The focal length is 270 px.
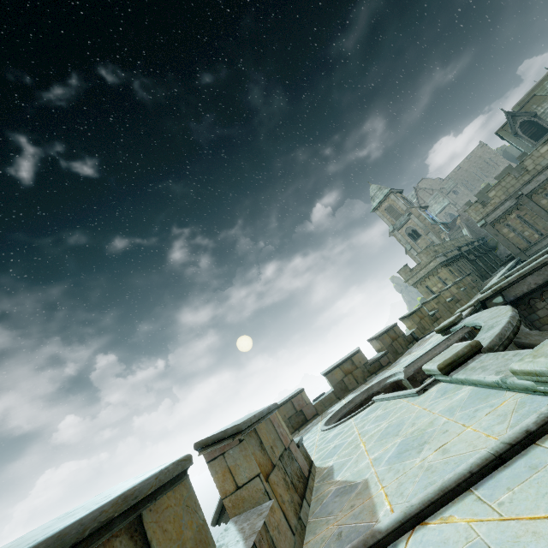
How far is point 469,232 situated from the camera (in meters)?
43.8

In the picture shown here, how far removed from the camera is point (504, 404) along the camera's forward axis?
3.16 metres

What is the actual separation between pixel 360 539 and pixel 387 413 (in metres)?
3.95

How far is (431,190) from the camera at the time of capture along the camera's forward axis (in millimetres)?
75750

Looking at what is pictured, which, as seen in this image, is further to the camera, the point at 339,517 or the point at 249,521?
the point at 339,517

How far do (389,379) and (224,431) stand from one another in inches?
344

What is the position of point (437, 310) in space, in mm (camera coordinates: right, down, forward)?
(11174, 2480, 18672)

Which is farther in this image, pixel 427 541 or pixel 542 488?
pixel 427 541

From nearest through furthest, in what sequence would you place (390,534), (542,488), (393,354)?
(542,488) < (390,534) < (393,354)

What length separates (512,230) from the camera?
24.0 m

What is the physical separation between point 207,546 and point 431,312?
2039 cm

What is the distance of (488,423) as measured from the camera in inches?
119

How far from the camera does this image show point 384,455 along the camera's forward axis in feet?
13.2

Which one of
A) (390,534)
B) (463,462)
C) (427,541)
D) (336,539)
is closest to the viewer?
(427,541)

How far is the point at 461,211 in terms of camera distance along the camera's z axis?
145 feet

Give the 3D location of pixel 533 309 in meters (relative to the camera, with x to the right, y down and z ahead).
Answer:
(11.51, 1.57, 12.14)

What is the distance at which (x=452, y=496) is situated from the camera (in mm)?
2291

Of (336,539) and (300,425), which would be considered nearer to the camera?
(336,539)

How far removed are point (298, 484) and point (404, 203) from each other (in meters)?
56.0

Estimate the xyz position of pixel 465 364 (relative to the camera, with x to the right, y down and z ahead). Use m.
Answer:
(3.46, 1.63, 4.95)

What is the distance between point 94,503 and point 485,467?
293cm

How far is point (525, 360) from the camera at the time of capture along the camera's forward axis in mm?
2795

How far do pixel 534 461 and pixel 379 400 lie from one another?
5.79m
